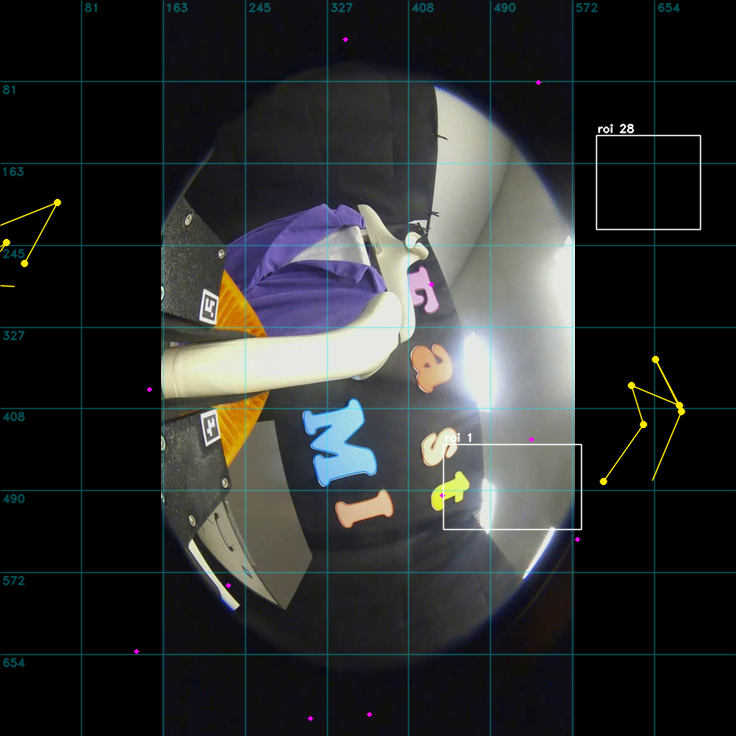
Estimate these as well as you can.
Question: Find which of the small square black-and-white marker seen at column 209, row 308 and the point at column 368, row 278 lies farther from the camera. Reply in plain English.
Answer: Looks like the point at column 368, row 278.

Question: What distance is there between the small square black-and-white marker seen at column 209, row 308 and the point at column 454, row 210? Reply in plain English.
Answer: Straight line: 2.298 m.

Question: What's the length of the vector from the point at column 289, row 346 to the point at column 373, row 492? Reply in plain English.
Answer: Just about 0.941 m.

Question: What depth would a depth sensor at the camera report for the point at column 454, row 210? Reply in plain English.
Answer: About 1.366 m from the camera.

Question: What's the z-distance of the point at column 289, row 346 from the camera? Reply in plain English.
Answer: 0.108 m, roughly.

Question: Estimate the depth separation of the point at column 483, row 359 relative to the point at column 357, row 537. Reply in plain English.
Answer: It's 1.533 m farther away.

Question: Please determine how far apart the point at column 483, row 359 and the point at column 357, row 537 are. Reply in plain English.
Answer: roughly 2.594 m

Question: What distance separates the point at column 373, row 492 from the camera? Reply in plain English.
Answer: I'd say 0.830 m.

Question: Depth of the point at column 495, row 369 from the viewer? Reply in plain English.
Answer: It's 2.194 m away.

